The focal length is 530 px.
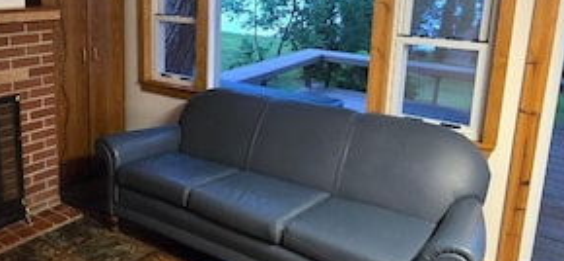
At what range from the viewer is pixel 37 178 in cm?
319

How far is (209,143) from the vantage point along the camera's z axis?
3264mm

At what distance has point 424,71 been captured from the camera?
3113 mm

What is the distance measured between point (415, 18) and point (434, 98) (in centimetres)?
46

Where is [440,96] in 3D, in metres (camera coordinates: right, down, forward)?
(0.86, -0.20, 3.15)

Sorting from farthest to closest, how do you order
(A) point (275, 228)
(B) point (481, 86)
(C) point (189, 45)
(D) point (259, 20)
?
(D) point (259, 20)
(C) point (189, 45)
(B) point (481, 86)
(A) point (275, 228)

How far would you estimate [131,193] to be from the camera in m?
3.00

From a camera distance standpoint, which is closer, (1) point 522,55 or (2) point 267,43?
(1) point 522,55

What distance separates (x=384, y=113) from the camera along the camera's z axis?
3126 mm

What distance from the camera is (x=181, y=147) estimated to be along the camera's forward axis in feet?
11.0

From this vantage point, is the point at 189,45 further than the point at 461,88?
Yes

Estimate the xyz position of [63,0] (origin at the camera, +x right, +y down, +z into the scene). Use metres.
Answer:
(-1.47, -0.86, 3.29)

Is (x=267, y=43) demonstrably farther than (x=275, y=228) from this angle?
Yes

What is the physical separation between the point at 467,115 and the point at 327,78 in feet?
9.08

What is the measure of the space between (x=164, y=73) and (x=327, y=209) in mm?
1951

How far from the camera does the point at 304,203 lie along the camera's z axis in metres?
2.71

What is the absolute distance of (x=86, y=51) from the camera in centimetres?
359

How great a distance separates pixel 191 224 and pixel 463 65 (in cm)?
167

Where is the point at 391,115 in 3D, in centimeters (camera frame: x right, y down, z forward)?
(57, -9, 302)

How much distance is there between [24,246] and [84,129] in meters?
1.08

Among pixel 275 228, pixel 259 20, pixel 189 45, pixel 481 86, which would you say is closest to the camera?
pixel 275 228

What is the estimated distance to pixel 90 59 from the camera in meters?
3.64

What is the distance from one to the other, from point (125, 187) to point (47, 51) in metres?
0.98
